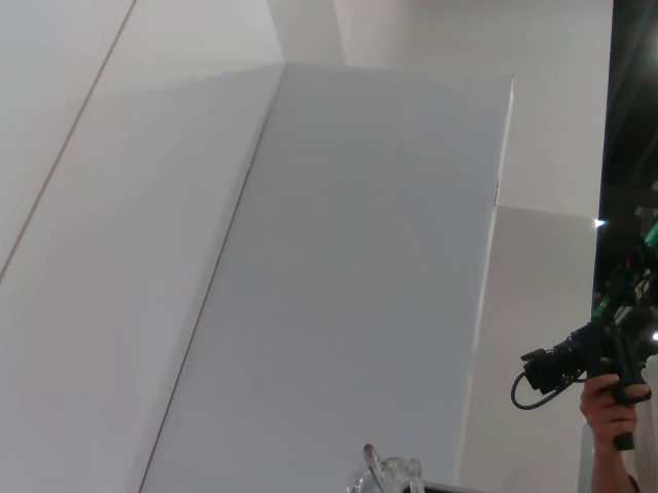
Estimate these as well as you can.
Which of the spot at pixel (37, 333) and the spot at pixel (143, 240) is the camera farther from? Reply in plain English.

Ranking the spot at pixel (37, 333) and the spot at pixel (143, 240) by depth, the farther comes out as the spot at pixel (143, 240).

the spot at pixel (545, 471) or the spot at pixel (443, 95) nearer to camera
Reply in plain English.

Between the spot at pixel (545, 471) and the spot at pixel (443, 95), the one more in the foreground is the spot at pixel (443, 95).

Distance, the spot at pixel (360, 328) to the spot at pixel (204, 453)? I need it in cm. Reply in plain English.

The spot at pixel (360, 328) and the spot at pixel (204, 453) sit about 26.2 cm from each other.

What's the z-distance of the spot at pixel (360, 328) from the camera? I need it in cm. Reply in plain English.

The spot at pixel (360, 328) has a depth from the camera of 85.9 cm.

